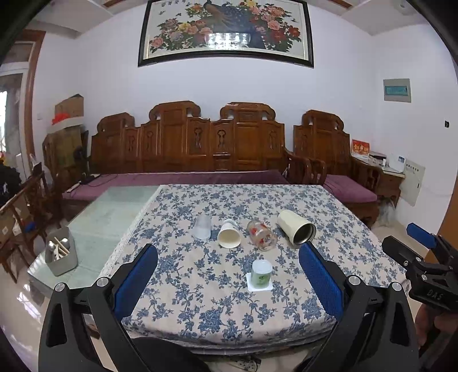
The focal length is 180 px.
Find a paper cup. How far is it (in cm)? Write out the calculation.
Location: (229, 238)
Endpoints: (218, 233), (240, 233)
Size in pixels = 240 - 218 = 22 px
Real size ≈ 6.4 cm
Distance = focal length × real size / size in pixels = 180 × 6.4 / 22 = 52.4 cm
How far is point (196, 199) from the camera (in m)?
0.832
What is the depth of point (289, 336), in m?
0.286
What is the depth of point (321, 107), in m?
1.492
